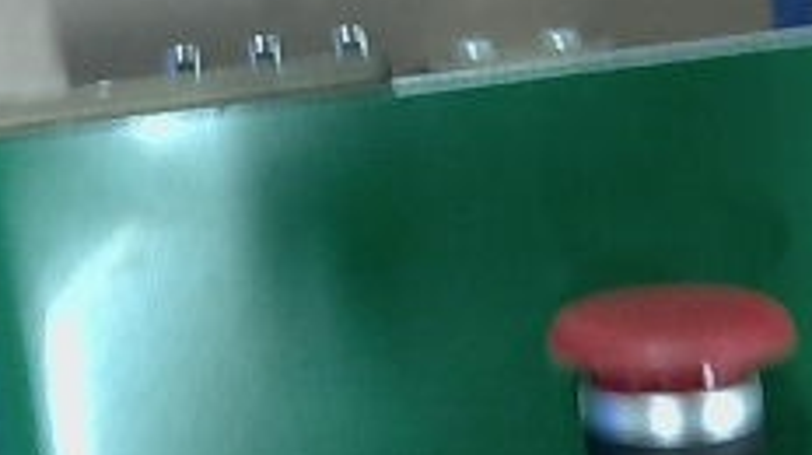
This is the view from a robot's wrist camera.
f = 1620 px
longest dimension the red button at (638, 337)
Answer in mm. Answer: about 41 millimetres
